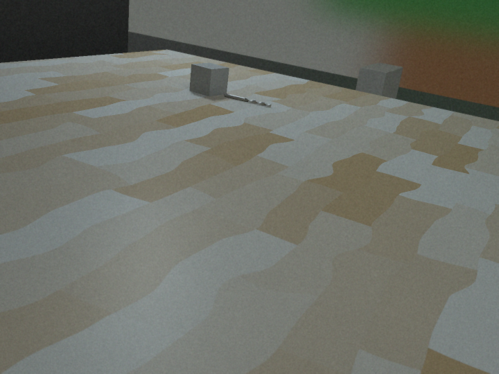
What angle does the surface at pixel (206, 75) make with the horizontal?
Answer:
Around 90 degrees.
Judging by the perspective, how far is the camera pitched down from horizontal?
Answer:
Around 22 degrees.
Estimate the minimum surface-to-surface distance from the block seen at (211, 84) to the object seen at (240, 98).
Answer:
Around 12 mm.
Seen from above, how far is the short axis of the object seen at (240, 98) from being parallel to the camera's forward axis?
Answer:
Around 27 degrees.
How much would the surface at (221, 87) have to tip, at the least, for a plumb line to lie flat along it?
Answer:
Around 0 degrees.
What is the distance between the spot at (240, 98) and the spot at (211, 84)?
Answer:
Around 48 mm.
